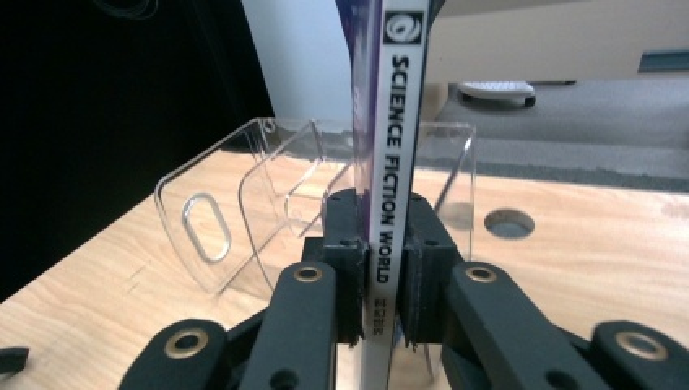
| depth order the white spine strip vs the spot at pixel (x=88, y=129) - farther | The spot at pixel (x=88, y=129). |
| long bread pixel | Not visible. |
